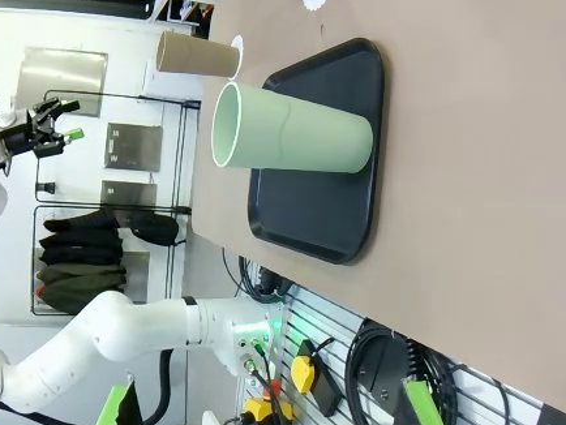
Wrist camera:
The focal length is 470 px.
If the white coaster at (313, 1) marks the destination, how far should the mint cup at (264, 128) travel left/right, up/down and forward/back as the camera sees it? right by 7.7 centimetres, up by 25.3 centimetres, forward by 18.1 centimetres
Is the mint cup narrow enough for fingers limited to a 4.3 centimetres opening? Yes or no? no
